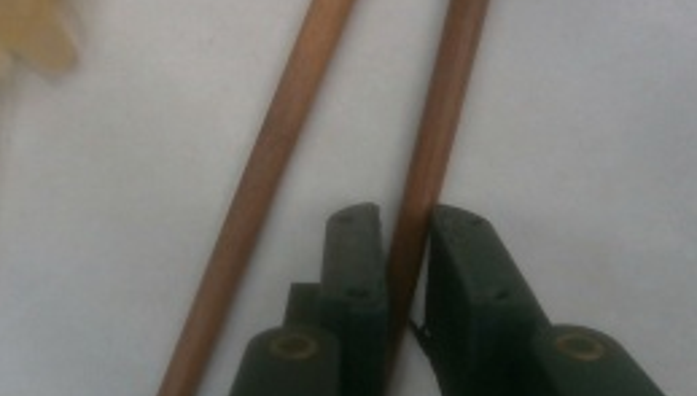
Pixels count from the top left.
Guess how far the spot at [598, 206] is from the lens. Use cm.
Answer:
around 11.2 cm
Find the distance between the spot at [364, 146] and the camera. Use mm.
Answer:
around 112 mm
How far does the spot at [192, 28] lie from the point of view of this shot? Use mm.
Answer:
around 111 mm
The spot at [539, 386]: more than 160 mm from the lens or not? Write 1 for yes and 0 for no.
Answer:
0
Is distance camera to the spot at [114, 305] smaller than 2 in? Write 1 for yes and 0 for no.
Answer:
0
